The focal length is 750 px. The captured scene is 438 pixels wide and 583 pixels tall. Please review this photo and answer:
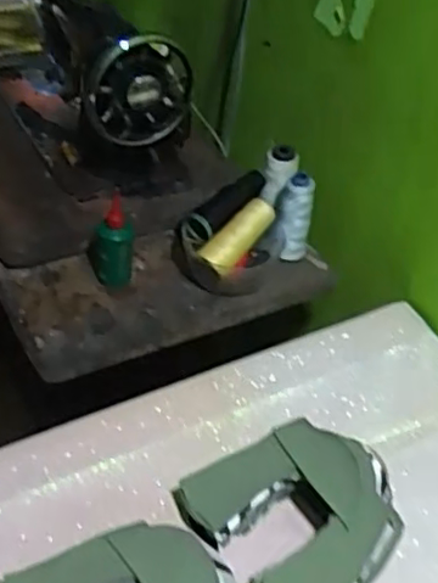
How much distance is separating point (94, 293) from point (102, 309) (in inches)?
0.84

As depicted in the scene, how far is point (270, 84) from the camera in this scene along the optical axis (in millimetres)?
1082

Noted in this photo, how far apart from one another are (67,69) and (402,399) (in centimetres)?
70.7

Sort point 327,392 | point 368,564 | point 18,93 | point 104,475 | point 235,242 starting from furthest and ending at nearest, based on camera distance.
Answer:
point 18,93 > point 235,242 > point 327,392 > point 104,475 > point 368,564

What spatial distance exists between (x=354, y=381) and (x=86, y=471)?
0.31m

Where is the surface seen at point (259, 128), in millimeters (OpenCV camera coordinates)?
(63, -253, 1178)

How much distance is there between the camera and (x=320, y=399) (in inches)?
30.16

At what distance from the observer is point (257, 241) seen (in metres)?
0.92

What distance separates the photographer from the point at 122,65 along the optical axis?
0.83 meters

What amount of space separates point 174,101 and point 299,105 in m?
0.26

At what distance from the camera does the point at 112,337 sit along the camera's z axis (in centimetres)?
83.7

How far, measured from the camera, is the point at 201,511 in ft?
2.12

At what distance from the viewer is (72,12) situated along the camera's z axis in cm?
95.3

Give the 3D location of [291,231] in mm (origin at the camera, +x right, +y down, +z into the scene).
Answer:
(88, -72, 917)

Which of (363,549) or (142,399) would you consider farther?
(142,399)

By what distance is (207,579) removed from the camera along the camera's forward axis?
556 mm

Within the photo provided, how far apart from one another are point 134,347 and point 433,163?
1.615 ft

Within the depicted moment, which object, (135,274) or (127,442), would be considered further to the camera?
(135,274)

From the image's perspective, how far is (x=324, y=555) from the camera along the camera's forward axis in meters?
0.60

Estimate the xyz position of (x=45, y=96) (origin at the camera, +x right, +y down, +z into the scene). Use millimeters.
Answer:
(-254, -285, 1105)

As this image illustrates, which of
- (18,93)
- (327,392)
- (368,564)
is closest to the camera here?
(368,564)

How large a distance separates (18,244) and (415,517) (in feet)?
1.77
